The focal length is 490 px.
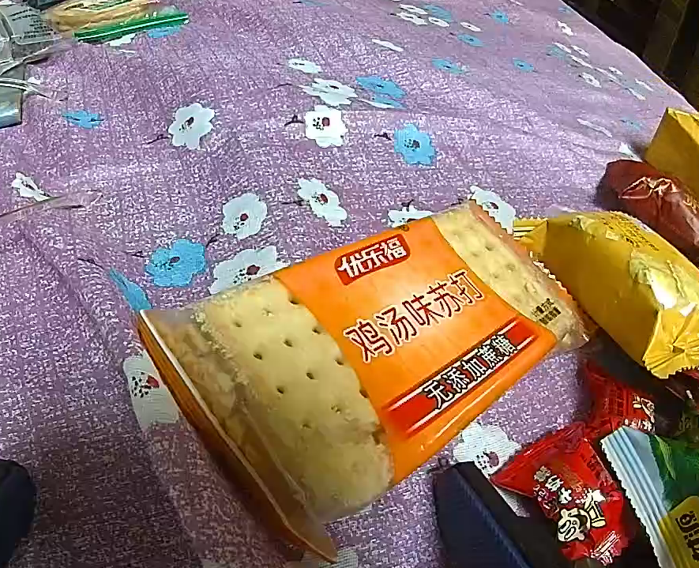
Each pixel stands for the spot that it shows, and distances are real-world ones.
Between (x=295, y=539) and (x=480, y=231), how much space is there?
0.112 m

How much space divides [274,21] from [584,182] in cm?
22.8

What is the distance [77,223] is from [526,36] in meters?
0.435

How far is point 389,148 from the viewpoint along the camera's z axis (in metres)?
0.204

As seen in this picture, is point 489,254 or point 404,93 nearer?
point 489,254

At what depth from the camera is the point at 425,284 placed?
131mm

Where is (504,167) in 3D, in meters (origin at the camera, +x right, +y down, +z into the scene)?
(0.077, -0.056, 0.224)

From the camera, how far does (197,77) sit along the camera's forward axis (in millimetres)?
231

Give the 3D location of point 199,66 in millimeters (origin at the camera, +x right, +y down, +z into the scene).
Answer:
(-77, -122, 241)

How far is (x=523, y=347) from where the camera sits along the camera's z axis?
0.127 meters

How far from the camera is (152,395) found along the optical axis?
0.302 ft

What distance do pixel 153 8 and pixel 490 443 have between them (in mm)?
336

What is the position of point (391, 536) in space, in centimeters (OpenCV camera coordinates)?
(1.2, 5.8, 10.3)

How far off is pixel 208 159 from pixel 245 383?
11.3 centimetres

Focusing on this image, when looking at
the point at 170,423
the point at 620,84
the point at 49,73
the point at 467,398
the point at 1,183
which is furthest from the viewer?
the point at 620,84

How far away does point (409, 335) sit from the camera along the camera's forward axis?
0.385ft

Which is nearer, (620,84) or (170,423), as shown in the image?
(170,423)

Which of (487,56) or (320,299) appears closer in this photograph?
(320,299)

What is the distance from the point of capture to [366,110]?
0.208 meters

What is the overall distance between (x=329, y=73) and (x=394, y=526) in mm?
235

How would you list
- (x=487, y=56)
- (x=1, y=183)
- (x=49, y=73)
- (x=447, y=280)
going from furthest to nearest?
(x=487, y=56) → (x=49, y=73) → (x=1, y=183) → (x=447, y=280)

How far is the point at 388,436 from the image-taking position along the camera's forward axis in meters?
0.098

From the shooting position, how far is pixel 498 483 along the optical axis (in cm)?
11.8
